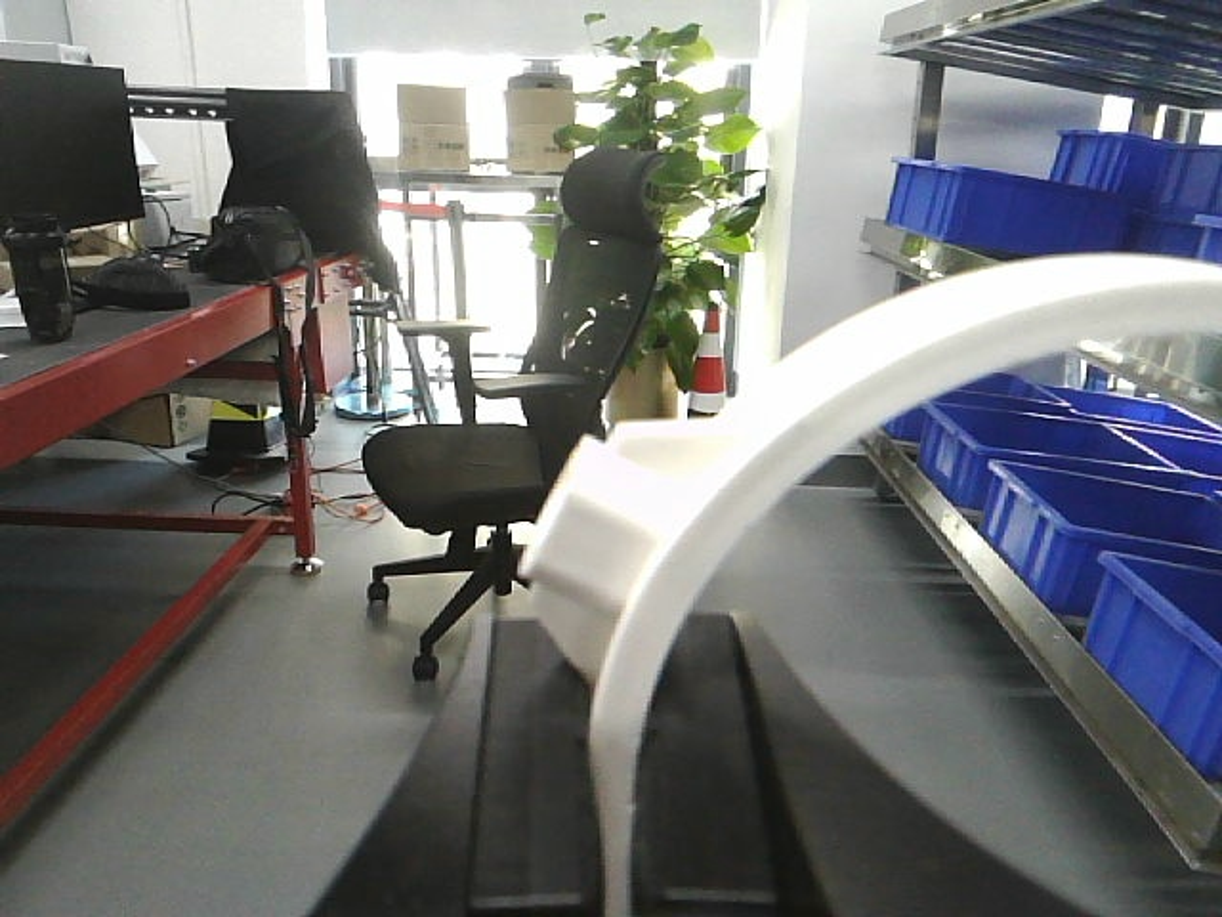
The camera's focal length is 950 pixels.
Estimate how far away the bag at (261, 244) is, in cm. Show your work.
Real span ~ 25.4 cm
Edge pixels: (205, 244), (308, 244)
Span in the image = 308 - 205 = 103 px
Depth = focal length * real span / span in the image = 950 * 25.4 / 103 = 234.3 cm
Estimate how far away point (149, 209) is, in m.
2.59
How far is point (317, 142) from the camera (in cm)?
241.7
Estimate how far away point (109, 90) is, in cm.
190.6
